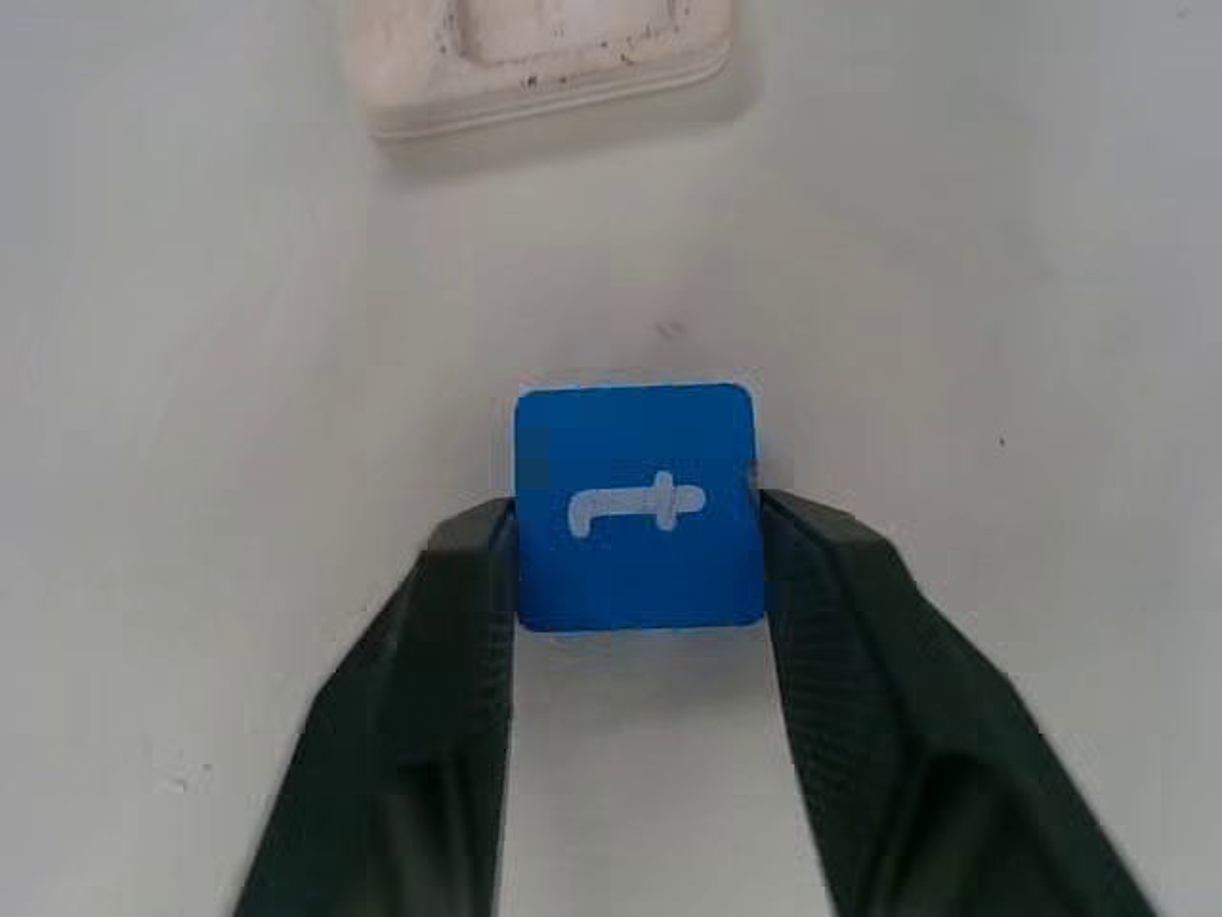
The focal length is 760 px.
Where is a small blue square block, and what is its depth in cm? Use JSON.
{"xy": [634, 478], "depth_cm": 9.8}
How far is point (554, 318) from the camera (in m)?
0.128
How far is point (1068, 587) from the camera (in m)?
0.113
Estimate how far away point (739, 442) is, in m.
0.099
